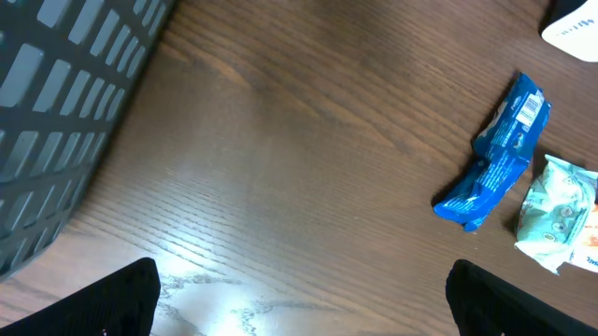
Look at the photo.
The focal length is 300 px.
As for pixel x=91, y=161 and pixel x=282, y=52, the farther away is pixel x=282, y=52.
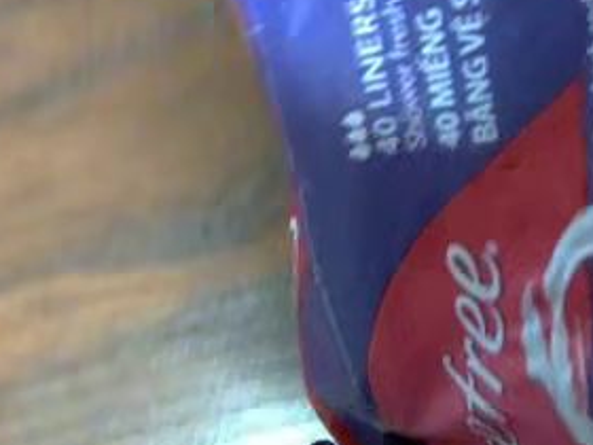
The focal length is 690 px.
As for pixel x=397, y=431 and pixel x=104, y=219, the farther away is pixel x=104, y=219.
